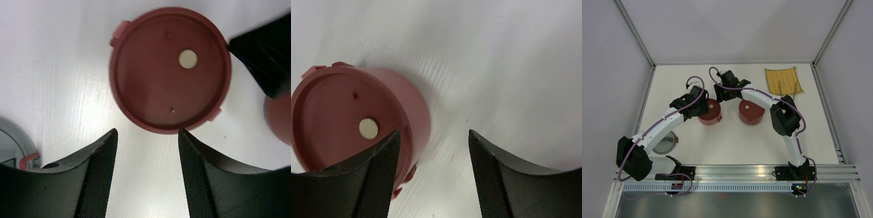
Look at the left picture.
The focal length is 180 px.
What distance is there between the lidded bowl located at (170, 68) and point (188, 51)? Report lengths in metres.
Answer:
Approx. 0.028 metres
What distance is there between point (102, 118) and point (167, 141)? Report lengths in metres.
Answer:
Approx. 0.112 metres
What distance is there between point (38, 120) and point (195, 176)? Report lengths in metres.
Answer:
Approx. 0.260 metres
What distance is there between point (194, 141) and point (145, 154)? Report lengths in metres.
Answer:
Approx. 0.199 metres
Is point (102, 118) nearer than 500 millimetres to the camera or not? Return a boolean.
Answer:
True
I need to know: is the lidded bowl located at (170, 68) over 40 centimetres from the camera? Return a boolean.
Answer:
False
